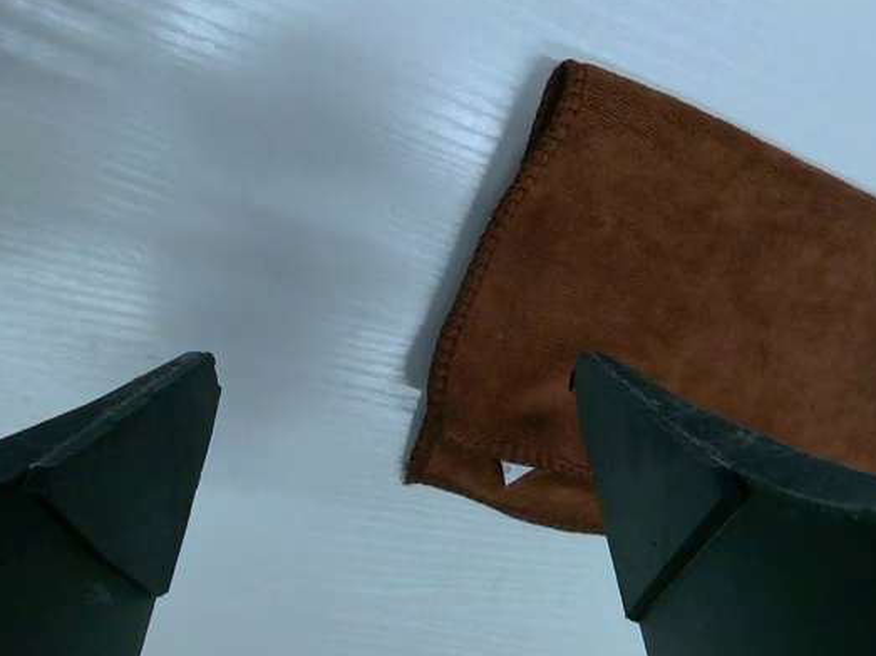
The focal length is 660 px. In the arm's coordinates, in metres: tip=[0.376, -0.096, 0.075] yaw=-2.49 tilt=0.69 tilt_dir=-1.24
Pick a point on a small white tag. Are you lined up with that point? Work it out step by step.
Small white tag: pixel (516, 471)
Where the gripper would land, going straight down: (354, 300)
Error right in the image ≈ 0.057 m
Error up in the image ≈ -0.070 m
Image right, in the arm's axes = (cos(yaw), sin(yaw)) = (cos(-2.49), sin(-2.49)) = (-0.795, -0.606)
Image up, in the arm's axes = (-sin(yaw), cos(yaw)) = (0.606, -0.795)
Move = error right × image right + error up × image up = 0.057 × (-0.795, -0.606) + (-0.070) × (0.606, -0.795) = (-0.088, 0.021) m
Target = tip + move = (0.376, -0.096) + (-0.088, 0.021) = (0.288, -0.075) m
Distance to move = √((-0.088)² + 0.021²) = 0.090 m
Lined up (within 0.02 m)? 0.090 ≥ 0.02, so no
